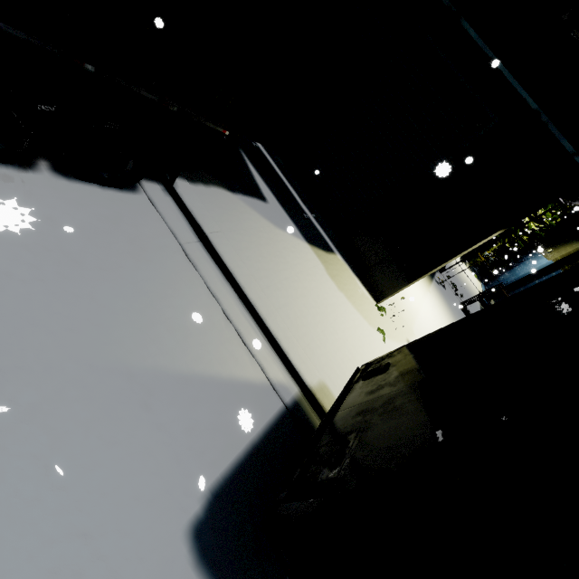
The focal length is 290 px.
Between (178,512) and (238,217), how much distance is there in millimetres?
4652

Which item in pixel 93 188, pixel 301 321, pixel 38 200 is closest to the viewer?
pixel 38 200

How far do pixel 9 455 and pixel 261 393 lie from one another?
105 inches

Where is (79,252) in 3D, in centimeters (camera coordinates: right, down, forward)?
(-256, -45, 353)

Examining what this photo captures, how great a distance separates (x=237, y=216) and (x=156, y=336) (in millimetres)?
3001

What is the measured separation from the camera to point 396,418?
232cm

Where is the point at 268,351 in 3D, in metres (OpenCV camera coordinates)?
(-0.34, 1.00, 4.65)

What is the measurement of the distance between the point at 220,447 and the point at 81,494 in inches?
53.8

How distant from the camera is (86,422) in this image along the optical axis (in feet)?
8.96

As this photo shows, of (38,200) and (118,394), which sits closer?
(118,394)

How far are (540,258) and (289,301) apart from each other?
3007 centimetres

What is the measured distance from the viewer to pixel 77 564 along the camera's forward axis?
2.25 m

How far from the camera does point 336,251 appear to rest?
8219 millimetres

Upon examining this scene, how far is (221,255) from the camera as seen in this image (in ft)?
15.8

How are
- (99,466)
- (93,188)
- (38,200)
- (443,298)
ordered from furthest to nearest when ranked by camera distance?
(443,298) → (93,188) → (38,200) → (99,466)

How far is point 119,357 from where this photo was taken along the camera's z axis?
10.6 ft

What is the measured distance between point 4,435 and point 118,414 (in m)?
0.83

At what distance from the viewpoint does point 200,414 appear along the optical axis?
11.5 feet

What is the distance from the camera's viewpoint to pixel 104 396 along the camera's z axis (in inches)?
116

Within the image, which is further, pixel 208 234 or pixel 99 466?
pixel 208 234

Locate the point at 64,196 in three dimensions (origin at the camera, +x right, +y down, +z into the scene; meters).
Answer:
(-2.94, -1.21, 3.79)

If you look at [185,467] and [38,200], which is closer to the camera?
[185,467]

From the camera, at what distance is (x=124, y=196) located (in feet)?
14.6
